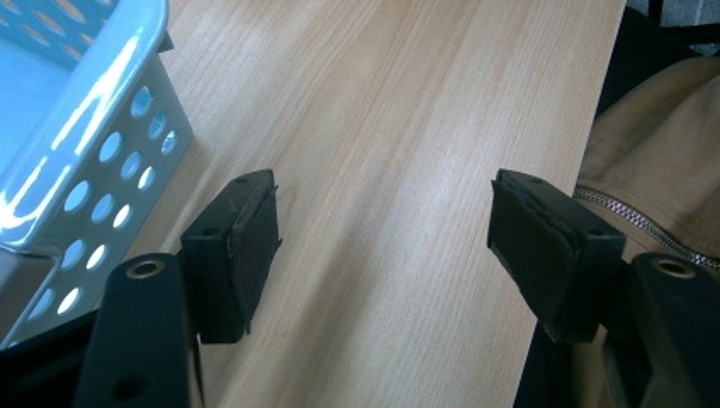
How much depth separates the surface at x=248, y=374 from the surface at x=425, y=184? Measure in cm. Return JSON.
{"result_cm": 3.1}
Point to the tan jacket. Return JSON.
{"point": [663, 143]}
